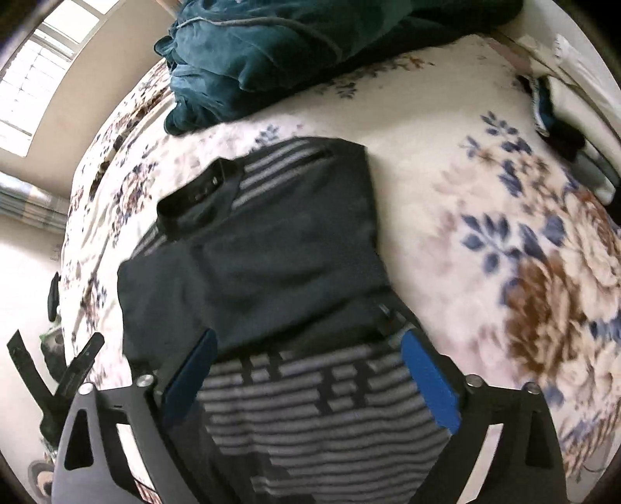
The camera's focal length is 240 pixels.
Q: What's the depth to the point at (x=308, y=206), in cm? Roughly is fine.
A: 27
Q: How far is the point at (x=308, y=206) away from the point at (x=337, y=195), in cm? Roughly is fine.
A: 4
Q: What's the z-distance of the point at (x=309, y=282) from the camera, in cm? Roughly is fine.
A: 26
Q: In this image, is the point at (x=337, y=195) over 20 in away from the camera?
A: no
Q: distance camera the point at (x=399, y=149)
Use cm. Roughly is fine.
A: 27
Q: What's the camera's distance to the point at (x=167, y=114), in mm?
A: 467
